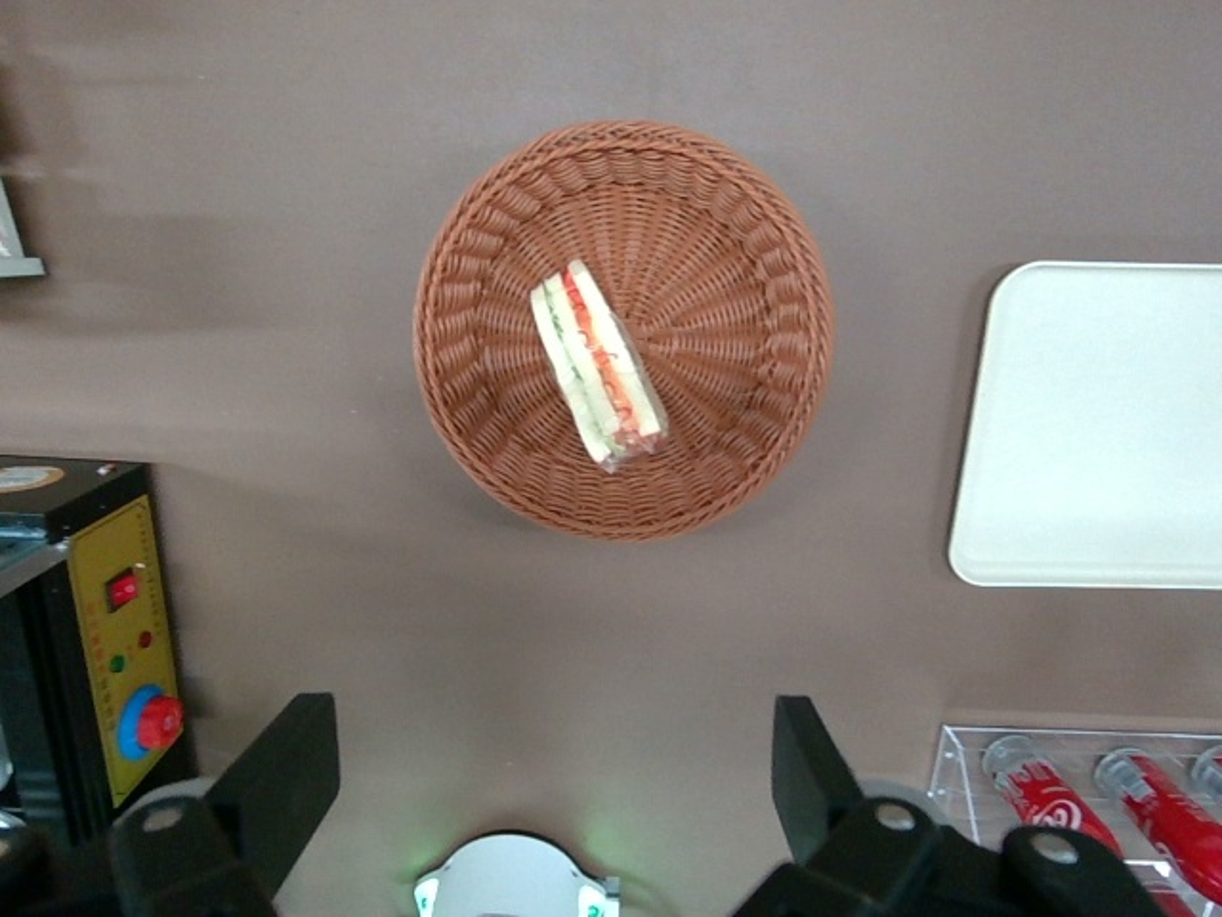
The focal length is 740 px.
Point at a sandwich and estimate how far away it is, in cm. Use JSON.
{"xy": [600, 365], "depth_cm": 48.6}
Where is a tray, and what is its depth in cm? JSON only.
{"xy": [1098, 430], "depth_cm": 58.9}
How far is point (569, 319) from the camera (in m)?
0.51
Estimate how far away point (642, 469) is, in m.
0.59
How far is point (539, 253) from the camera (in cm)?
54.0
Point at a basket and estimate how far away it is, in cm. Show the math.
Position in the image: (764, 440)
Edge pixels: (551, 525), (694, 132)
Size in pixels = sqrt((694 - 551)**2 + (525 - 132)**2) = 418 px
True size ~ 29.1 cm
Distance from the camera = focal length * true size / size in pixels = 740 * 29.1 / 418 = 51.5 cm
